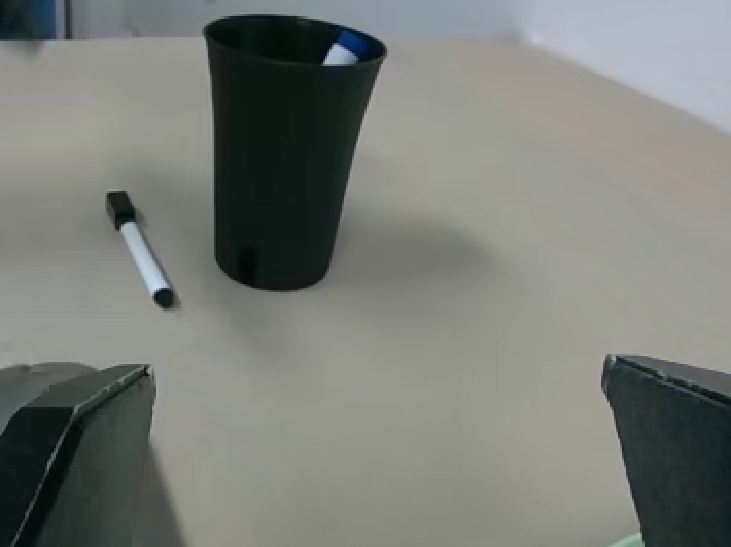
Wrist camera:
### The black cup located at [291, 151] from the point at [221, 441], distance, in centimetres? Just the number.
12.2

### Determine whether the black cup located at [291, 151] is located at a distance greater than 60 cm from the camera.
no

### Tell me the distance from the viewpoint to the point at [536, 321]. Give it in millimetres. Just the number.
394

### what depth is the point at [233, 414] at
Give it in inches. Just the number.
11.7

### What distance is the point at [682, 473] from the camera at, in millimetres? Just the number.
87

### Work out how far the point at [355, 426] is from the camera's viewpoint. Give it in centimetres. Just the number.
30.4

